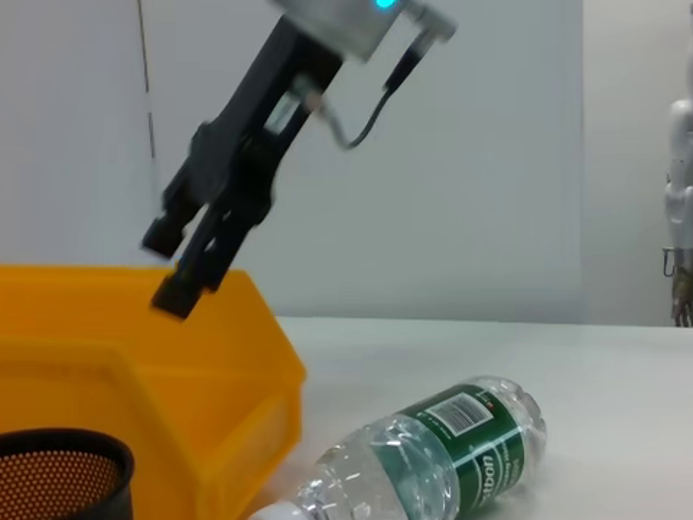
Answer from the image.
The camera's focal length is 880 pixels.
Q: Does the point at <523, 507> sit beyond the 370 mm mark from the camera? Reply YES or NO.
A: YES
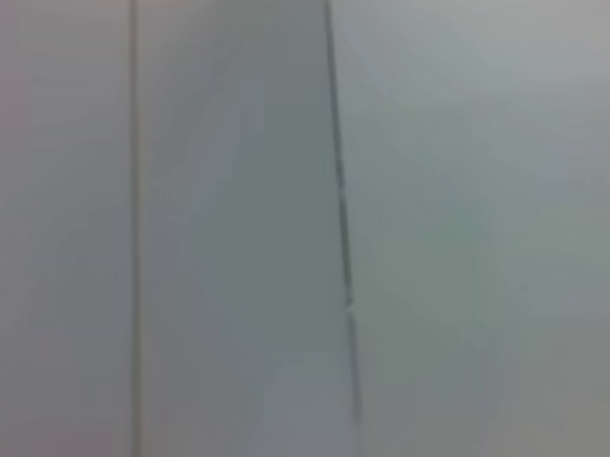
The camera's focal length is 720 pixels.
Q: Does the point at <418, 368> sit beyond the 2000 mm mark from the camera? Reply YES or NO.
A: NO
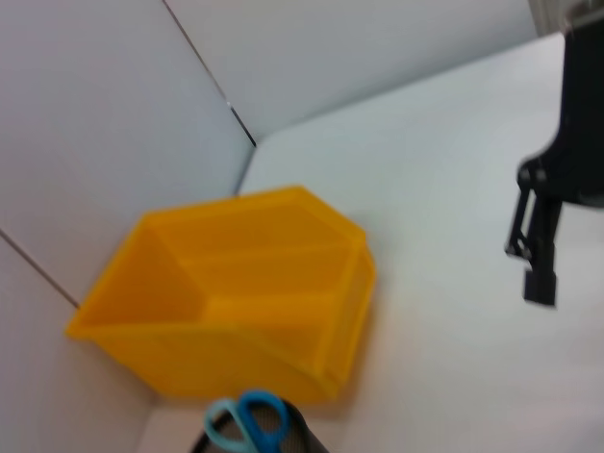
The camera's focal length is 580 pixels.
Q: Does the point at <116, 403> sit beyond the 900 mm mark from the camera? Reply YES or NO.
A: NO
